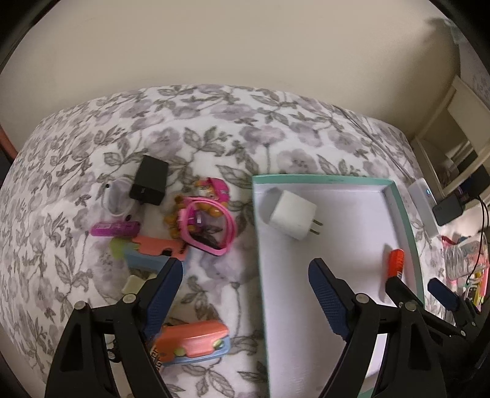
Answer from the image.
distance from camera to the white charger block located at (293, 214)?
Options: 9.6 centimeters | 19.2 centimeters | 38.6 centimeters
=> 19.2 centimeters
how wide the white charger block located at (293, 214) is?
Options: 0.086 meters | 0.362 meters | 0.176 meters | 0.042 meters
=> 0.042 meters
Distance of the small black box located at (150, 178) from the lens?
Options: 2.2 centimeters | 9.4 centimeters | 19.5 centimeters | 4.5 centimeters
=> 19.5 centimeters
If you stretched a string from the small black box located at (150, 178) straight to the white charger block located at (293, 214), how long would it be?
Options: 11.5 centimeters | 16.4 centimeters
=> 16.4 centimeters
